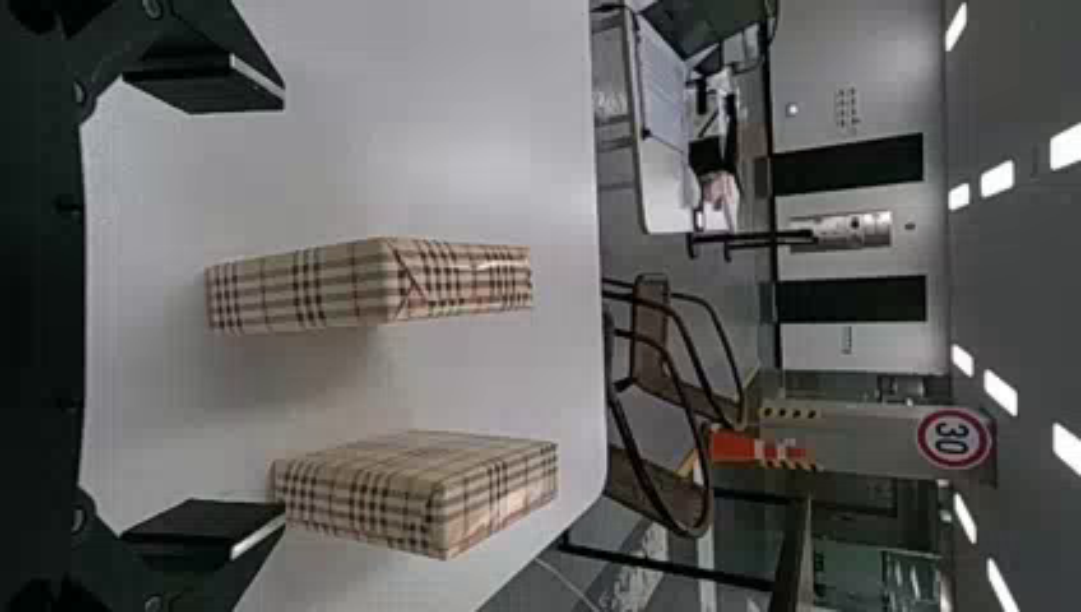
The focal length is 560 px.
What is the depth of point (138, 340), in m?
0.212
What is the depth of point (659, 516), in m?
1.251
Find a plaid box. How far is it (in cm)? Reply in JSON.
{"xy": [370, 289], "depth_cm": 19.2}
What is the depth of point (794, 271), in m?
9.035
